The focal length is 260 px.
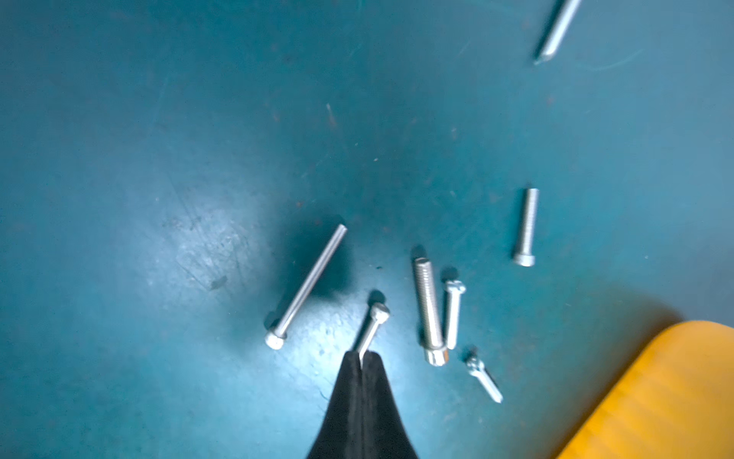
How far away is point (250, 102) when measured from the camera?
0.298ft

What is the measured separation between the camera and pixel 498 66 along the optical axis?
10.9cm

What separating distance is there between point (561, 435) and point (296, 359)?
180mm

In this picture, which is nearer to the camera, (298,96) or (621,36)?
(298,96)

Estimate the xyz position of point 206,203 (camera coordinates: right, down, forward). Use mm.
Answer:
(-57, -7, 94)

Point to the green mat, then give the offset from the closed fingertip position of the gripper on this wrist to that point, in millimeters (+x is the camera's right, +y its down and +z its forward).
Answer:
[158, 159], offset (-71, -71, -7)

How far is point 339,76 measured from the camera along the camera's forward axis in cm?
9.6

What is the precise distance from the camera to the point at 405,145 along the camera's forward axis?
4.18 inches

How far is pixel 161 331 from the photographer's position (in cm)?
9.9

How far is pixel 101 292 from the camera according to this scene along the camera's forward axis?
92 millimetres

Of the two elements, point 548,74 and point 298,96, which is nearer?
point 298,96

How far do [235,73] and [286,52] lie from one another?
0.74 inches

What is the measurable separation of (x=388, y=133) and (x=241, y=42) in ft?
0.194

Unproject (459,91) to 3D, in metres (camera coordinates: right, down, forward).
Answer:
(0.040, -0.051, 0.107)

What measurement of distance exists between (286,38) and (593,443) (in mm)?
256

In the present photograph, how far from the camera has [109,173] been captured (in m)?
0.086

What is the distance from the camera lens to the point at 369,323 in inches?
4.63
